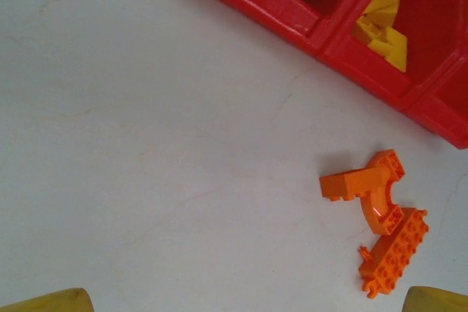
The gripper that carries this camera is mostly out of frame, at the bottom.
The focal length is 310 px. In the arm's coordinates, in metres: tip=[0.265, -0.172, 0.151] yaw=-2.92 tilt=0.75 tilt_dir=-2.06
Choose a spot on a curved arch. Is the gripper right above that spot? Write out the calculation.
Curved arch: pixel (368, 188)
Where the gripper would land: (143, 258)
Error right in the picture: about 0.190 m
Error up in the picture: about 0.050 m
Picture right, in the arm's axes = (cos(yaw), sin(yaw)) = (cos(-2.92), sin(-2.92)) = (-0.976, -0.220)
Picture up, in the arm's axes = (-sin(yaw), cos(yaw)) = (0.220, -0.976)
Move = error right * picture right + error up * picture up = 0.190 * (-0.976, -0.220) + 0.050 * (0.220, -0.976) = (-0.174, -0.091) m
Target = tip + move = (0.265, -0.172) + (-0.174, -0.091) = (0.091, -0.263) m
Distance to move = sqrt((-0.174)^2 + (-0.091)^2) = 0.196 m
Lined up (within 0.02 m)? 0.196 >= 0.02, so no
